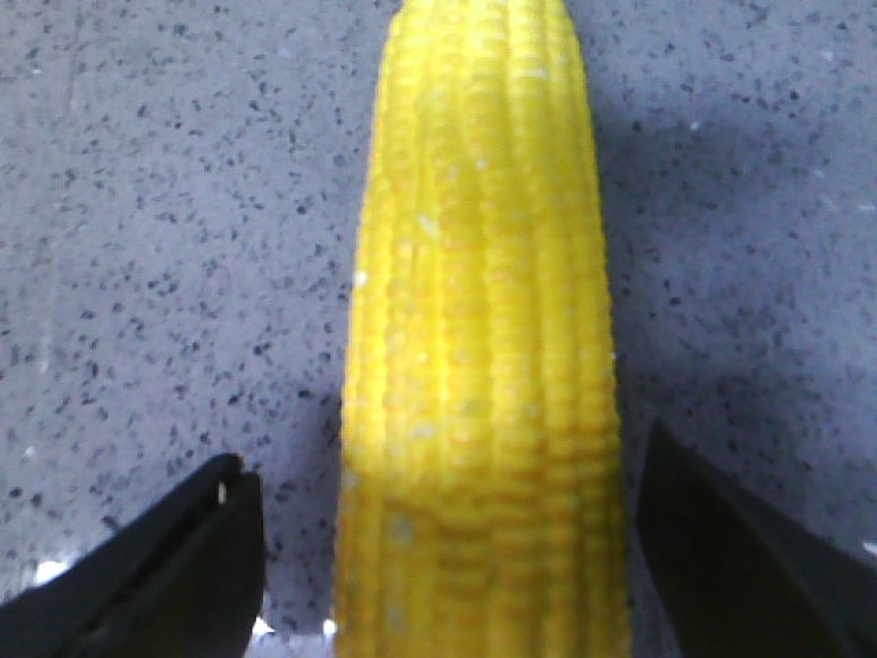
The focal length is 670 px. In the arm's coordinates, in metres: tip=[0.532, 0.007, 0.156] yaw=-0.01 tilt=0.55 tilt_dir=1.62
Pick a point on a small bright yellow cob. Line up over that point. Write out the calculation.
Small bright yellow cob: pixel (483, 513)
Spot straight below the gripper: (451, 498)
Offset right in the image ≈ 0.005 m
Offset up in the image ≈ -0.002 m
Image right, in the arm's axes = (cos(yaw), sin(yaw)) = (cos(-0.01), sin(-0.01)) = (1.000, -0.010)
Image up, in the arm's axes = (-sin(yaw), cos(yaw)) = (0.010, 1.000)
Move = offset right · image right + offset up · image up = 0.005 · (1.000, -0.010) + (-0.002) · (0.010, 1.000) = (0.005, -0.002) m
Target = tip + move = (0.532, 0.007) + (0.005, -0.002) = (0.537, 0.005) m
Distance to move = √(0.005² + (-0.002)²) = 0.005 m
Lined up to begin with (within 0.02 m)? 0.005 < 0.02, so yes
